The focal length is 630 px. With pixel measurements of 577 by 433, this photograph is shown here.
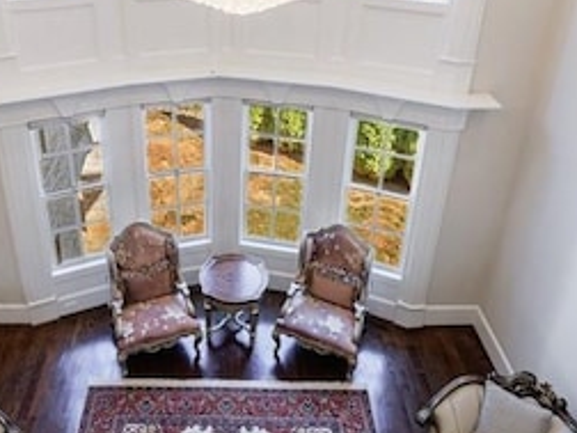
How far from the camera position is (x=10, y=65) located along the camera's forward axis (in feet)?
14.6

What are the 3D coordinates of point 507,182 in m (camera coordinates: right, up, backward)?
(1.73, 0.30, -5.31)

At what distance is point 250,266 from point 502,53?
268cm

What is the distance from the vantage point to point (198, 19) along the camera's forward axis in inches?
197

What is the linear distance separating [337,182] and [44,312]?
2922mm

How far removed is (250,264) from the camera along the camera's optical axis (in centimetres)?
567

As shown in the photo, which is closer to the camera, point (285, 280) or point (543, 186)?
point (543, 186)

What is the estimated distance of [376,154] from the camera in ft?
18.1

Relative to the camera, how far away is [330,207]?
5.79m

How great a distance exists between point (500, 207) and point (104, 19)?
3571mm

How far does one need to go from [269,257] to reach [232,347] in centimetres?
100

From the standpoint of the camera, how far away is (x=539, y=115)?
4.86 meters

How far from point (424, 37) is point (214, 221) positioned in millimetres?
2578

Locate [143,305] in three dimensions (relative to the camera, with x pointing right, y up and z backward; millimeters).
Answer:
(-1268, -752, -5358)

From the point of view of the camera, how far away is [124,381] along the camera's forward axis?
519cm

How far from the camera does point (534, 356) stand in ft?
16.4

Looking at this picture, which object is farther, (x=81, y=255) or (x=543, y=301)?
(x=81, y=255)

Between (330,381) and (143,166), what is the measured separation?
244cm

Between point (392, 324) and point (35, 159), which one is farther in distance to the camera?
point (392, 324)

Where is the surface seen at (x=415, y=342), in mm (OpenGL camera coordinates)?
(1099, -1106, -5912)

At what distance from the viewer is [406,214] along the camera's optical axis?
5650mm
